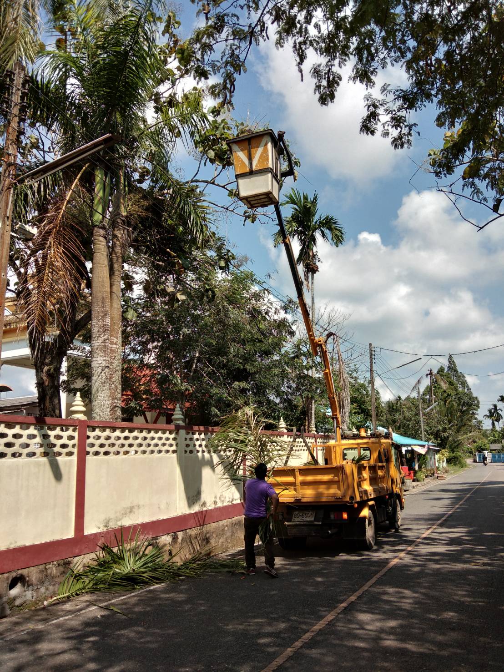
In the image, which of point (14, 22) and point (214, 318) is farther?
point (214, 318)

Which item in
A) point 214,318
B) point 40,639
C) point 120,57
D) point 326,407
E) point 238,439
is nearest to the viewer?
point 40,639

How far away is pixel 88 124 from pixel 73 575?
22.7ft

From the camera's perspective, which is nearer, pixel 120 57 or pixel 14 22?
pixel 14 22

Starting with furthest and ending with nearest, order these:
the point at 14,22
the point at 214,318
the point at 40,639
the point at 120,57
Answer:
the point at 214,318 → the point at 120,57 → the point at 14,22 → the point at 40,639

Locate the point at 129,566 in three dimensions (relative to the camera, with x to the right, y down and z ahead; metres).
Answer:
(-1.73, 3.25, 7.61)

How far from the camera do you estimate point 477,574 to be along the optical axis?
24.8 feet

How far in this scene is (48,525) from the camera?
6.75 m

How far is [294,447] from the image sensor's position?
44.2 ft

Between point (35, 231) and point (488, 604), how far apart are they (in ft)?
28.3

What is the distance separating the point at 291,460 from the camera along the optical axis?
15.7 m

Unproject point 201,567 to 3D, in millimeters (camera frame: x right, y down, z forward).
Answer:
(-823, 3791, 8844)

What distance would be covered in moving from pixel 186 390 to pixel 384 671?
39.8 ft

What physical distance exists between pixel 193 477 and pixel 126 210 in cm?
527

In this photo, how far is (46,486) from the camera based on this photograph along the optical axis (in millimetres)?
6789

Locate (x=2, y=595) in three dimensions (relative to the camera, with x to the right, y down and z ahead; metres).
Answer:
(-2.76, 2.88, 5.98)

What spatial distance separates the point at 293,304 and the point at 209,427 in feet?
26.8

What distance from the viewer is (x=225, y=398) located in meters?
15.8

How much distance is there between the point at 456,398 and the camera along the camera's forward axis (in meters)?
65.6

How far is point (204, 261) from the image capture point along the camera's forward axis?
1377 cm

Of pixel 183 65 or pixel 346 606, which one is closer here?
pixel 346 606

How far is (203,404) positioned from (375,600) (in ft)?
37.2

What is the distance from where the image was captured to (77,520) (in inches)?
283
